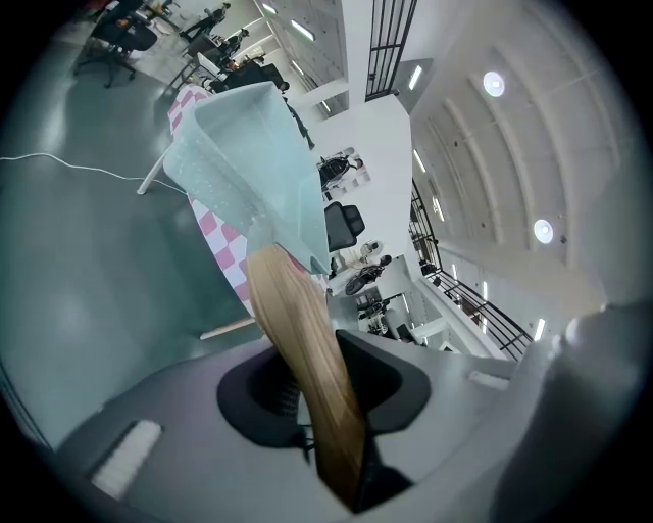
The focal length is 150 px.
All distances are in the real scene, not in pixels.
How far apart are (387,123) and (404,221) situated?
2.595 meters

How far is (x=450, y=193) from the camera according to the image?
585.7 cm

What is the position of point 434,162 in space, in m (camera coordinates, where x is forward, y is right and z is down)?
(5.857, 5.522, -4.762)

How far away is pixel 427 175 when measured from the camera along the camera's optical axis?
21.280ft

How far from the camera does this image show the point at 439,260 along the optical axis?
5215mm

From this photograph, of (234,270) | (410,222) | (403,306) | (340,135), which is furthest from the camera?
(403,306)

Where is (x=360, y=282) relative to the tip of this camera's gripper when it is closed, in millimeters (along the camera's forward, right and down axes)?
(3019, 798, 423)

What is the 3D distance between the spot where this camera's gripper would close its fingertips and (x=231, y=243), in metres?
0.500

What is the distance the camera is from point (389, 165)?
128.91 inches

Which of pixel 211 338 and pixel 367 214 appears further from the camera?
pixel 367 214

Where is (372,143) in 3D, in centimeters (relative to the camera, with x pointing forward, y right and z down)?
(314.6, 124.7, -283.9)

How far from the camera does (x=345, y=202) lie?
3601mm

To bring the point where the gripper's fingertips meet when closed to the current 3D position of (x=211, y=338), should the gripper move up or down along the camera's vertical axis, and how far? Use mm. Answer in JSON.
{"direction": "down", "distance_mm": 456}

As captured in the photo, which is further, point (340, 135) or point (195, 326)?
point (340, 135)

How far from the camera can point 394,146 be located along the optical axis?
3123mm

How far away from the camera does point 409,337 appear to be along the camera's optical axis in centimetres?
23.0

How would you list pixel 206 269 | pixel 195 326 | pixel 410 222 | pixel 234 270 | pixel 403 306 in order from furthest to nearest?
pixel 403 306 → pixel 410 222 → pixel 206 269 → pixel 195 326 → pixel 234 270

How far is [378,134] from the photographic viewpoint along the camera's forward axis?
3070 mm

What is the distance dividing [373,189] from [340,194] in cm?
84.1

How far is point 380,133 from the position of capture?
3.059 meters

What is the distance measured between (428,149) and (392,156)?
5199 millimetres

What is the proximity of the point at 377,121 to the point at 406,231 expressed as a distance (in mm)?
2963

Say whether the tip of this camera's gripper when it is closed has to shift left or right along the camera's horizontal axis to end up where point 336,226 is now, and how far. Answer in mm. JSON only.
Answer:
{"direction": "right", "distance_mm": 150}

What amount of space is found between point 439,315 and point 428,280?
1.574m

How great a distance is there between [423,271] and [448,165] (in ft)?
16.215

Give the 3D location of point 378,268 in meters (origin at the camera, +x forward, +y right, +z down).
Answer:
(3.024, 1.141, 0.175)

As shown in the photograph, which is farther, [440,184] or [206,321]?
[440,184]
